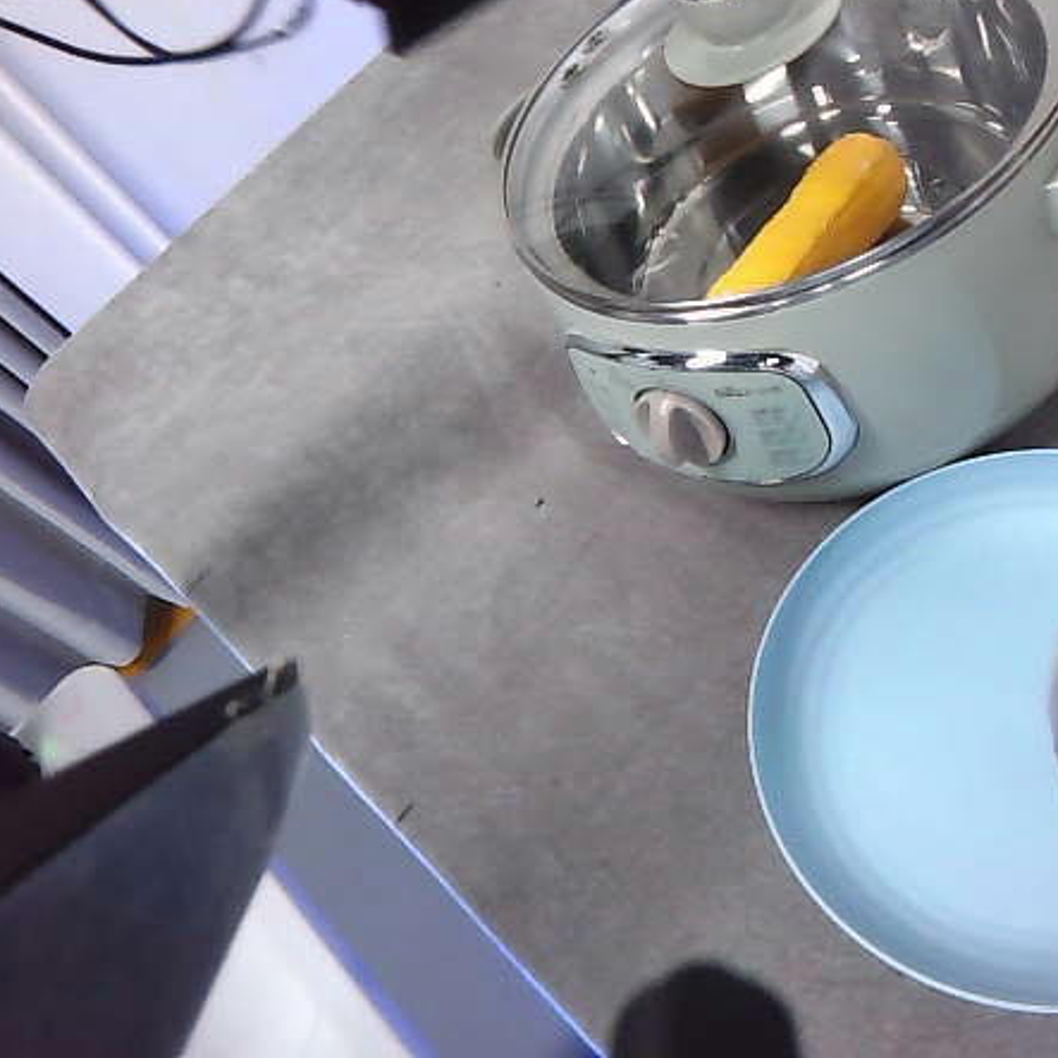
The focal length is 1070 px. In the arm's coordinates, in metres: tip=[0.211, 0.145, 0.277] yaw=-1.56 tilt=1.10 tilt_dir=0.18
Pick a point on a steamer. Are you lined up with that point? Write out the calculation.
Steamer: pixel (908, 366)
Where the gripper would land, going straight down: below the image
Gap right in the image ≈ 0.029 m
Gap up in the image ≈ 0.217 m
Image right, in the arm's axes = (cos(yaw), sin(yaw)) = (cos(-1.56), sin(-1.56)) = (0.011, -1.000)
Image up, in the arm's axes = (-sin(yaw), cos(yaw)) = (1.000, 0.011)
Move = gap right * image right + gap up * image up = 0.029 * (0.011, -1.000) + 0.217 * (1.000, 0.011) = (0.217, -0.027) m
Goal = tip + move = (0.211, 0.145) + (0.217, -0.027) = (0.428, 0.118) m
Distance to move = sqrt(0.217^2 + (-0.027)^2) = 0.219 m
Lined up (within 0.02 m)? 0.219 >= 0.02, so no
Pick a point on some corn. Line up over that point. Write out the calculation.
Corn: pixel (815, 216)
Where the gripper would land, going straight down: below the image
Gap right in the image ≈ 0.002 m
Gap up in the image ≈ 0.318 m
Image right, in the arm's axes = (cos(yaw), sin(yaw)) = (cos(-1.56), sin(-1.56)) = (0.011, -1.000)
Image up, in the arm's axes = (-sin(yaw), cos(yaw)) = (1.000, 0.011)
Move = gap right * image right + gap up * image up = 0.002 * (0.011, -1.000) + 0.318 * (1.000, 0.011) = (0.318, 0.001) m
Goal = tip + move = (0.211, 0.145) + (0.318, 0.001) = (0.529, 0.146) m
Distance to move = sqrt(0.318^2 + 0.001^2) = 0.318 m
Already lined up (within 0.02 m)? 0.318 >= 0.02, so no
